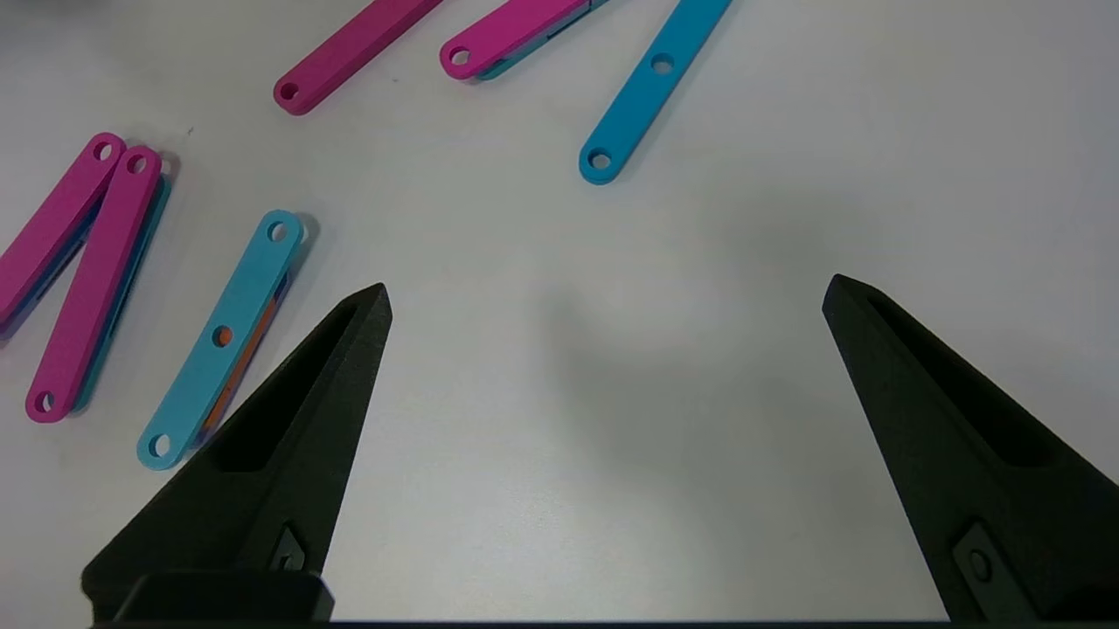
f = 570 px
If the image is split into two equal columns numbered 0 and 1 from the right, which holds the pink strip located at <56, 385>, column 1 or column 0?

Column 1

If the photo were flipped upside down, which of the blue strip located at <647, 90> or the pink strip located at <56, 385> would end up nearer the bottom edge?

The blue strip

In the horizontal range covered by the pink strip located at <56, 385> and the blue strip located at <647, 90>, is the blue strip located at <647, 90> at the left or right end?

Right

